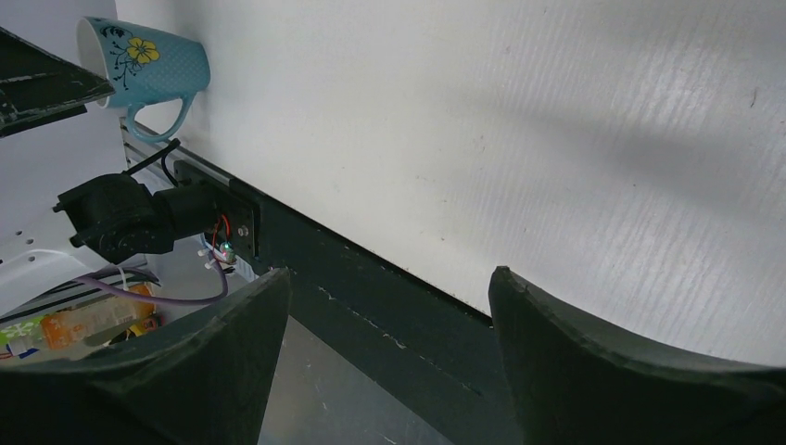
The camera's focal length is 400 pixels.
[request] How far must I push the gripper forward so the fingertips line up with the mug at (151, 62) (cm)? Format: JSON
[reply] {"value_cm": 29.0}
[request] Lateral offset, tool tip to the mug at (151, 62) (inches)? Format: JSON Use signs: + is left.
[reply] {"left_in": 9.3}
